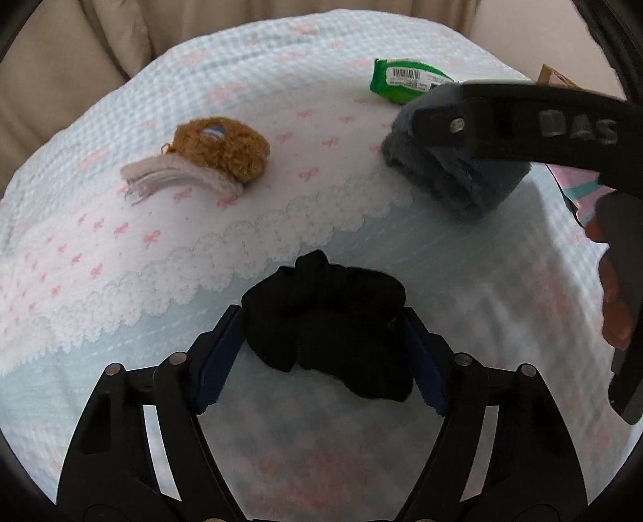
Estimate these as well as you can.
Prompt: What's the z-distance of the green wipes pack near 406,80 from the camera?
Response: 18 cm

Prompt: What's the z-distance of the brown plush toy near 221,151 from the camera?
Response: 13 cm

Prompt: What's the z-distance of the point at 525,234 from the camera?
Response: 14 cm

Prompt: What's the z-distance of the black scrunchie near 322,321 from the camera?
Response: 10 cm

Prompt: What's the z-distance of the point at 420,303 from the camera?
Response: 12 cm

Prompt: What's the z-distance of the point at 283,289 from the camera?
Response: 11 cm

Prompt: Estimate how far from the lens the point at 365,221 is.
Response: 14 cm

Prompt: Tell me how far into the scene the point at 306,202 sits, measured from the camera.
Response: 15 cm

